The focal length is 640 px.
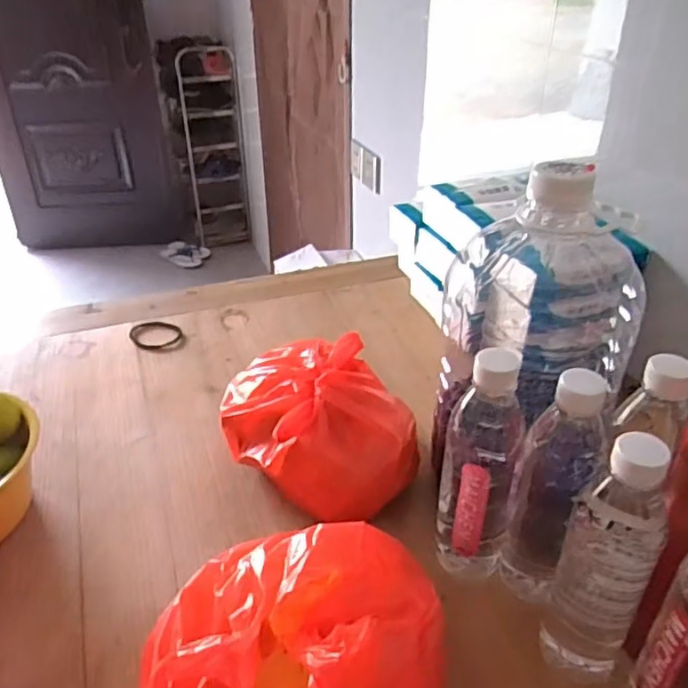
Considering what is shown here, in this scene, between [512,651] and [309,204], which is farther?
[309,204]

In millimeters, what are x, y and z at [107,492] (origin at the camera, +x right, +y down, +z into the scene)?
(-247, 154, 665)

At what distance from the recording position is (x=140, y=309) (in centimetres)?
95.3

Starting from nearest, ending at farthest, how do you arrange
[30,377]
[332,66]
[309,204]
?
1. [30,377]
2. [332,66]
3. [309,204]

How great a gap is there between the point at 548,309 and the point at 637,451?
383mm

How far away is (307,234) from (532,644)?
167.2 centimetres

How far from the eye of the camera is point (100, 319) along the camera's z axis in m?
0.932

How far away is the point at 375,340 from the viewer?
898mm

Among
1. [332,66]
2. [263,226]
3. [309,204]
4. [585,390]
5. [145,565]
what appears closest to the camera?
[585,390]

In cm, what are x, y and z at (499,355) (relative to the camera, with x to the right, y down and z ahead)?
(11.1, 0.8, 45.8)

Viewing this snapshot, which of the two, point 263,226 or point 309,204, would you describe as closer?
point 309,204

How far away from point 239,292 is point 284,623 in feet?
1.952

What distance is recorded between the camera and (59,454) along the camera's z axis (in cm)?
70.8

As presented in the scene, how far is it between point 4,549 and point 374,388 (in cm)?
38.3

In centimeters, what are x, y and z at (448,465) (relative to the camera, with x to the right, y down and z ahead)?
(8.9, 10.3, 54.3)

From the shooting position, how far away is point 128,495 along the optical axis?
0.660 m

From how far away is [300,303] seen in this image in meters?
0.969

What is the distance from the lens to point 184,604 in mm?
494

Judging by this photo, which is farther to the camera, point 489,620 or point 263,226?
point 263,226

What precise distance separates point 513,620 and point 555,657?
0.135ft

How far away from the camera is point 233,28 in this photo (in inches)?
100.19

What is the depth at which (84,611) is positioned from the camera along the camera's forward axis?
1.803 ft
